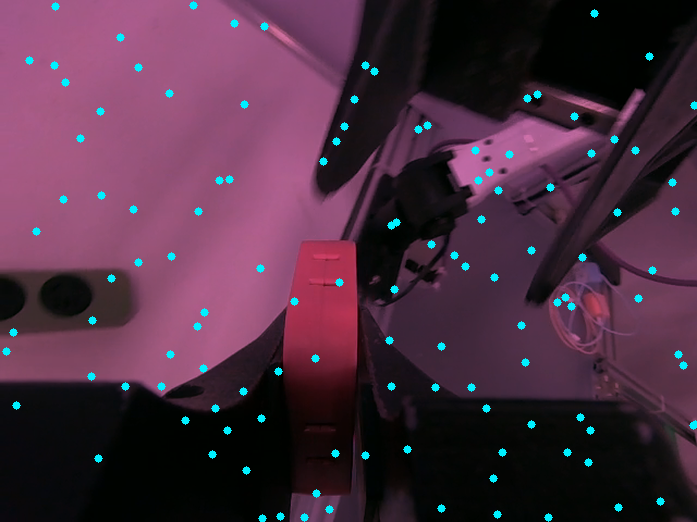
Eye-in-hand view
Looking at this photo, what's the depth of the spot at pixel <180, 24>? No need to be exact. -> 55 cm
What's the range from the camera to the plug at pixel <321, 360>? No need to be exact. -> 9 cm
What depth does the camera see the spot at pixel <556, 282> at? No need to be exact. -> 11 cm
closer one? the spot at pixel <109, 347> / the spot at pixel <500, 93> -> The spot at pixel <500, 93>
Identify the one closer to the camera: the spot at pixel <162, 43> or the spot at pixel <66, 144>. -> The spot at pixel <66, 144>
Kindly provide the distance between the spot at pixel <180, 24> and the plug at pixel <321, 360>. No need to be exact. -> 61 cm
